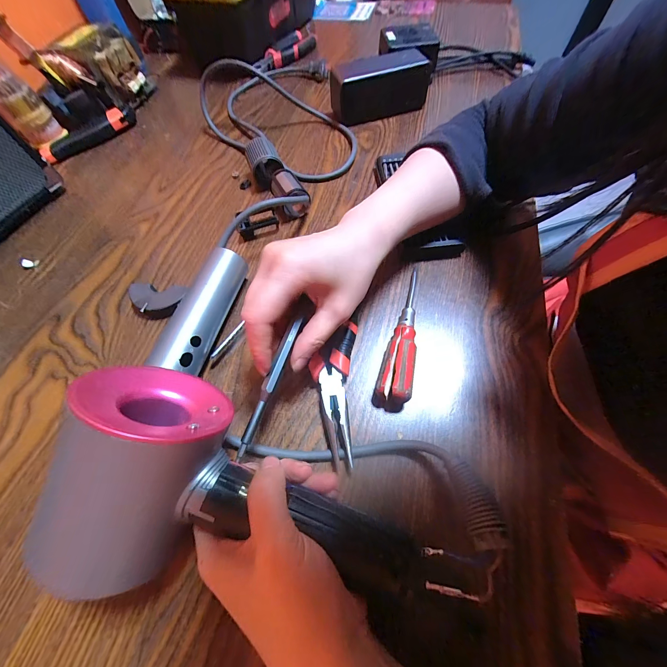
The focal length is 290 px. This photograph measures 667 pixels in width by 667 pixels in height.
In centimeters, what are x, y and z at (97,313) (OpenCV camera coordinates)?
(-23.3, -2.0, 28.4)

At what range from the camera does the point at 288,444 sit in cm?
22.0

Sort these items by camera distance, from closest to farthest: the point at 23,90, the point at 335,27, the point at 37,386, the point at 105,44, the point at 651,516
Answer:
1. the point at 651,516
2. the point at 37,386
3. the point at 23,90
4. the point at 105,44
5. the point at 335,27

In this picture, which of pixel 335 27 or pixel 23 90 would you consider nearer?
pixel 23 90

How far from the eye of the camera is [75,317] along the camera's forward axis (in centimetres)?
28.2

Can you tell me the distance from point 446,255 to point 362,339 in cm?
12.8

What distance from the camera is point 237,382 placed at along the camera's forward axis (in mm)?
245

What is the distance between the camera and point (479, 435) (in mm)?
215

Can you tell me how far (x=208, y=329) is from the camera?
9.44 inches

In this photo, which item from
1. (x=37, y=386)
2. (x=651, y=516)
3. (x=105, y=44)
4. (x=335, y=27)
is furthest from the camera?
(x=335, y=27)

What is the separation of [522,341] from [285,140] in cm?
39.1

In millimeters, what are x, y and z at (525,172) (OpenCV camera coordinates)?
(165, -139, 248)

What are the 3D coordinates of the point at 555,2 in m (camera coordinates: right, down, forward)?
(0.761, -1.134, 0.989)

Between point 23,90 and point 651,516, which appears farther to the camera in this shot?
point 23,90

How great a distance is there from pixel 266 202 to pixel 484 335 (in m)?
0.234

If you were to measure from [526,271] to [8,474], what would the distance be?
467mm

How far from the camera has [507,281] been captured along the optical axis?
0.913 ft

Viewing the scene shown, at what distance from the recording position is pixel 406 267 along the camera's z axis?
0.960 feet

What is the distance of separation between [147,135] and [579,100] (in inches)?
20.77

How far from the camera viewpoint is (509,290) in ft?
0.901

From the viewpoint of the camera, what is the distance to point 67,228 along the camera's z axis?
1.116 feet

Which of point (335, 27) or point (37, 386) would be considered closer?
point (37, 386)

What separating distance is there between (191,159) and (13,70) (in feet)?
0.740
